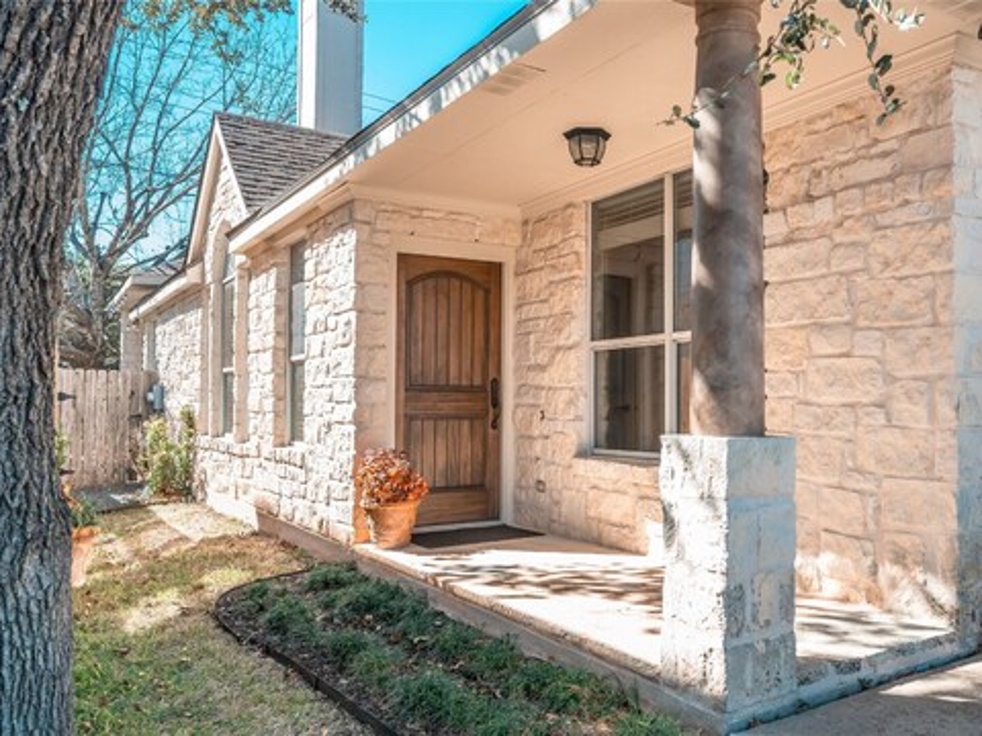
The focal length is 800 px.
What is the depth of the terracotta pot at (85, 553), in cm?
477.0
